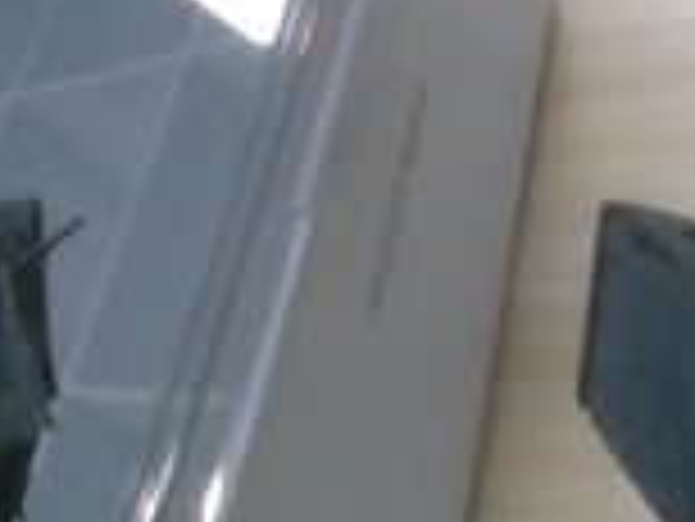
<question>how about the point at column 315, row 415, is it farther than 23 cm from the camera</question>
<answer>no</answer>
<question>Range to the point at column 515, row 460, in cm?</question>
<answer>The point at column 515, row 460 sits 20.3 cm from the camera.</answer>
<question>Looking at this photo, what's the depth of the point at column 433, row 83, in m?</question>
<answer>From the lens, the point at column 433, row 83 is about 0.189 m away.</answer>
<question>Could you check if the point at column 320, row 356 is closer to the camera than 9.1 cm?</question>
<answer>no</answer>
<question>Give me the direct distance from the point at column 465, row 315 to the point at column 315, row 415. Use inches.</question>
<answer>The direct distance between the point at column 465, row 315 and the point at column 315, row 415 works out to 2.2 in.</answer>
